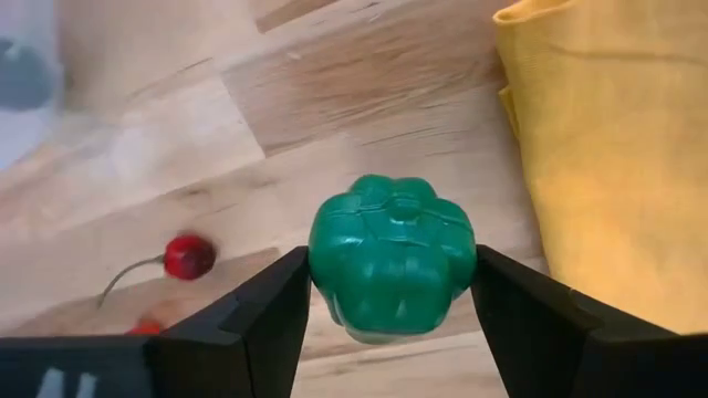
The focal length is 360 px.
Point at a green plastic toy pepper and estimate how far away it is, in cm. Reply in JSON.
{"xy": [393, 257], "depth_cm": 8.8}
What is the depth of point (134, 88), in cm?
14.3
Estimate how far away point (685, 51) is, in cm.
10.7
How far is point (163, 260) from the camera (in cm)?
19.2
